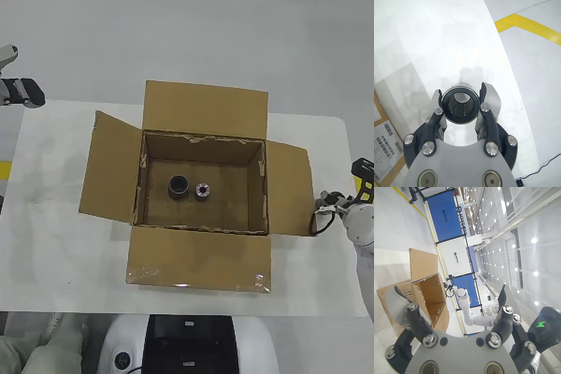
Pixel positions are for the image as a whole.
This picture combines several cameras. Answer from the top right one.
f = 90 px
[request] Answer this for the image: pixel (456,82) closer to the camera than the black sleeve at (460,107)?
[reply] No
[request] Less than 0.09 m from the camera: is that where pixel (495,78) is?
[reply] No
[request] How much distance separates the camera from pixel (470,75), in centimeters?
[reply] 17.6 cm
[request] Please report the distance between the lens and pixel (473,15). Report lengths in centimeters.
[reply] 15.1 cm
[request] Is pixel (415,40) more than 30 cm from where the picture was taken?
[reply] No
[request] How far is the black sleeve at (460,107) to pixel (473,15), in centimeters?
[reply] 17.6 cm
